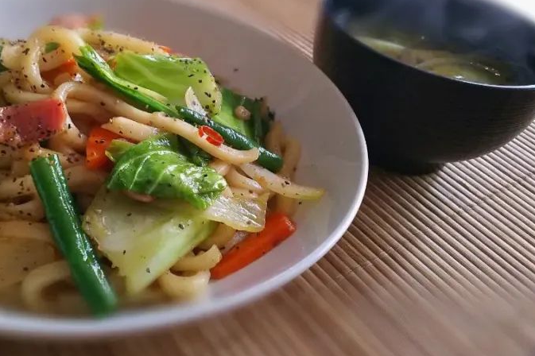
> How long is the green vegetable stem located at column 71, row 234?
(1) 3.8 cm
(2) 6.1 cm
2
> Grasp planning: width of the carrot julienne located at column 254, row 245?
1.0 cm
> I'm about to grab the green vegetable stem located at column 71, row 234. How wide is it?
1.1 cm
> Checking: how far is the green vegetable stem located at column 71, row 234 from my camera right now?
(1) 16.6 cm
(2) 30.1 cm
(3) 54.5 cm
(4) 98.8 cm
2
